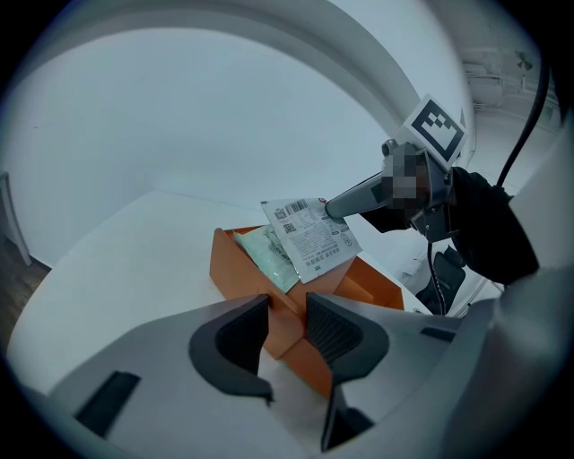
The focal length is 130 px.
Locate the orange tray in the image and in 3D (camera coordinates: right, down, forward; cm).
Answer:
[235, 270], at (-5.7, 4.5, 13.8)

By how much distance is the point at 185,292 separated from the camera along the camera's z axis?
145 millimetres

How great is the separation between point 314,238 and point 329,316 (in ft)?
0.301

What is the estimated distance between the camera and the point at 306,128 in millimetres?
413

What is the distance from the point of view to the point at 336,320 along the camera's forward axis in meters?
0.071

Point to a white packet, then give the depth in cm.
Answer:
(313, 238), 15.6 cm

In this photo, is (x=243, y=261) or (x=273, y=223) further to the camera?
(x=273, y=223)

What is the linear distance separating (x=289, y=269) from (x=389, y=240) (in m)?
1.221

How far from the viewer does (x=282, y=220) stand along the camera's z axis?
0.167 meters

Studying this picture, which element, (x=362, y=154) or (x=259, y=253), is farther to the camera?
(x=362, y=154)

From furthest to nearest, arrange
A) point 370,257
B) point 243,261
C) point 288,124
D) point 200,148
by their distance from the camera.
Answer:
point 370,257 → point 288,124 → point 200,148 → point 243,261

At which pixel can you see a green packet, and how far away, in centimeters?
[270,255], 15.2 centimeters

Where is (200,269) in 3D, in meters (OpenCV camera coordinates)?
(-0.140, 0.065, 0.191)

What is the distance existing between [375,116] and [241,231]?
77.2 centimetres

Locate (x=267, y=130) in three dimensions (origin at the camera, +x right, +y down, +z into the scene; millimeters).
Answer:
(-65, -319, 378)

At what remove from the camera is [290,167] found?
46.2 centimetres

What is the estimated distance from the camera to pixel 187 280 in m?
0.163

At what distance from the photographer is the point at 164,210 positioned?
0.875ft

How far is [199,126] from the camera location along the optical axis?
11.94 inches

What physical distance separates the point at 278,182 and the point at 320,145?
21.7 centimetres
